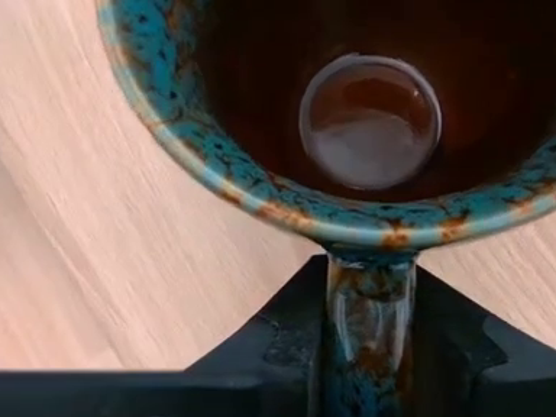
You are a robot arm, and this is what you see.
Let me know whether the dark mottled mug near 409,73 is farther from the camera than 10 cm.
yes

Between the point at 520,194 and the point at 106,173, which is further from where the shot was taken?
The point at 106,173 is more distant.

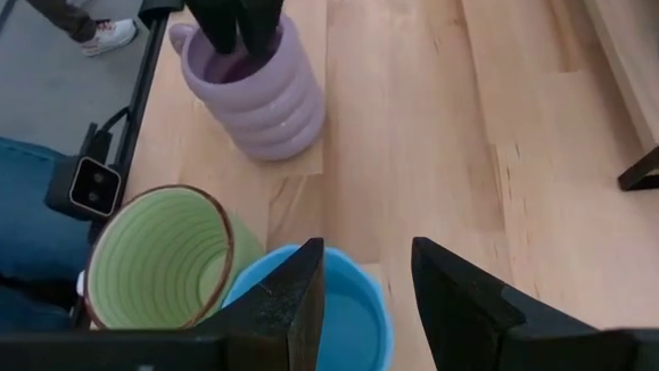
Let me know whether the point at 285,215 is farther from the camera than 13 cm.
yes

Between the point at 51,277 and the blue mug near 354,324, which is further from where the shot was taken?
The point at 51,277 is more distant.

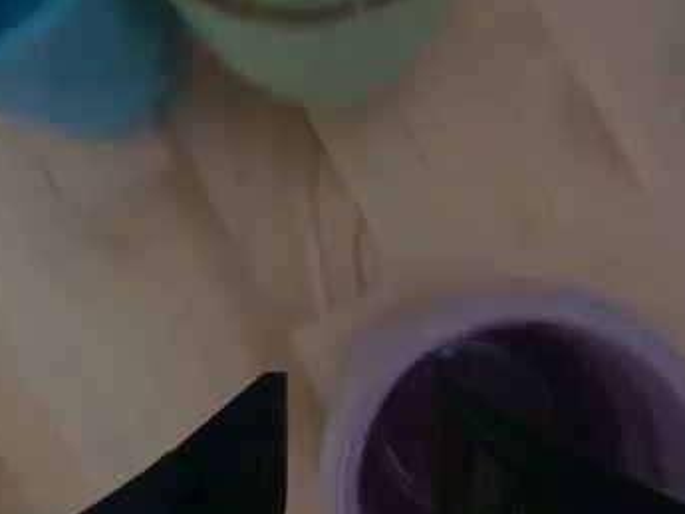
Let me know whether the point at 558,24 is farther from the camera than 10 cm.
yes

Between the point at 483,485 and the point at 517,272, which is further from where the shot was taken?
The point at 517,272 is more distant.

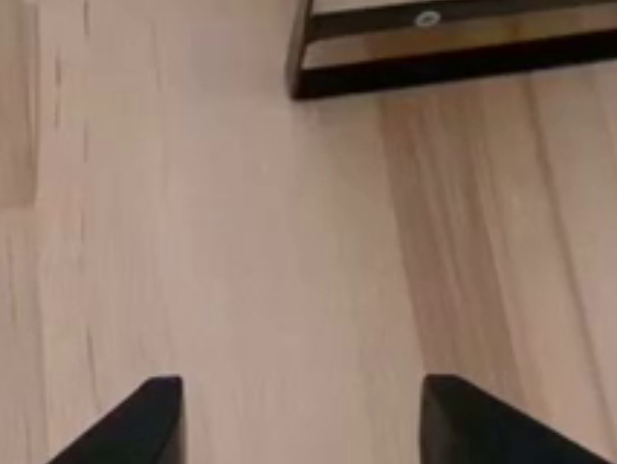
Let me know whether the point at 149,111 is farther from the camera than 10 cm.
yes

